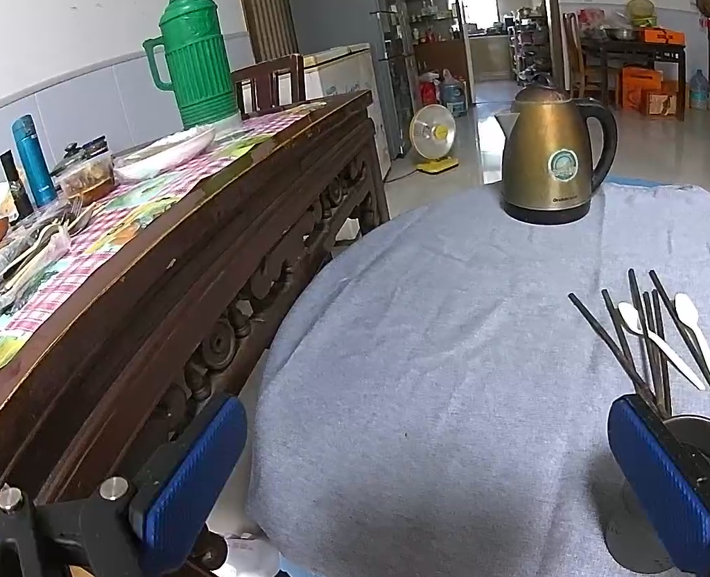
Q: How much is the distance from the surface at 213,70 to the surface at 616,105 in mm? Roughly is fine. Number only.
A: 4398
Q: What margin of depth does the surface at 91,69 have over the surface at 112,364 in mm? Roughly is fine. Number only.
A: 923
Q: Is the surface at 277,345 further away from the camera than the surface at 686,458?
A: yep
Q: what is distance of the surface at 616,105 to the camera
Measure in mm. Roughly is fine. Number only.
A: 3594
